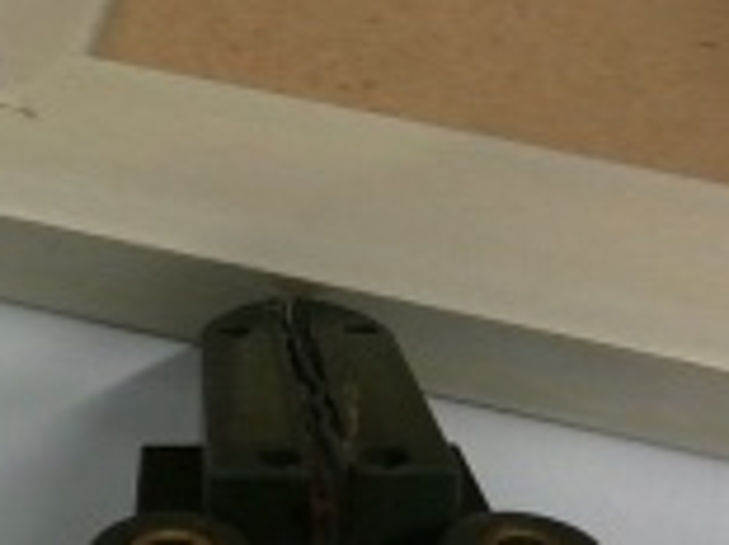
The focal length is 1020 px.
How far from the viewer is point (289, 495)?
0.244 ft

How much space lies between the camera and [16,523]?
103mm

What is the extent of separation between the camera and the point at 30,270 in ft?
0.38

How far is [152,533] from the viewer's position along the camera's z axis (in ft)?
0.23
